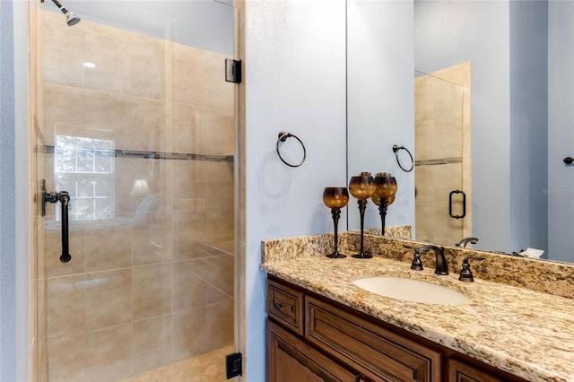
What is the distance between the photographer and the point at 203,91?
77.6 inches

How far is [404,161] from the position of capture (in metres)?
1.55

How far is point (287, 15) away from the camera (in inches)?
57.4

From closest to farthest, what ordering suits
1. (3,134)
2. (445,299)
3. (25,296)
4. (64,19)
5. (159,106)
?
1. (3,134)
2. (25,296)
3. (445,299)
4. (64,19)
5. (159,106)

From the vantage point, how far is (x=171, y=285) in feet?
6.75

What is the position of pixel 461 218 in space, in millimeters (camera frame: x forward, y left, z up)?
(1273, -716, -112)

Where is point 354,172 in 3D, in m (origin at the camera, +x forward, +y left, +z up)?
(1.65, -0.36, 0.10)

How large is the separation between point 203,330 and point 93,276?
76 centimetres

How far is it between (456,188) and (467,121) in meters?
0.28

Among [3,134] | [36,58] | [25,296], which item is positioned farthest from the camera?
[36,58]

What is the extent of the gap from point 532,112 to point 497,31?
14.3 inches

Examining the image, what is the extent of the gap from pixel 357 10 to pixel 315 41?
37 cm

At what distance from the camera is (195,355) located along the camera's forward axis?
80.7 inches

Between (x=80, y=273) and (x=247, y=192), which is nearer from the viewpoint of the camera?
(x=247, y=192)

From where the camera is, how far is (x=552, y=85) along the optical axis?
103 cm

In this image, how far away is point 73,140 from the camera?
1.74 m

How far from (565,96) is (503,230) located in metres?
0.48

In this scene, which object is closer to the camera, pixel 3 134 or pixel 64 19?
pixel 3 134

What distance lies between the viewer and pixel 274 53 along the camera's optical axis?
1.42 m

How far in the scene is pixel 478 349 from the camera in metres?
0.63

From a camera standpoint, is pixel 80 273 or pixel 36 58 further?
pixel 80 273

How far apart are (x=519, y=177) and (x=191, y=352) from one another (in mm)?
2080

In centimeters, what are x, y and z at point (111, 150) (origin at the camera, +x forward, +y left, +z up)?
(185, 104, 24)
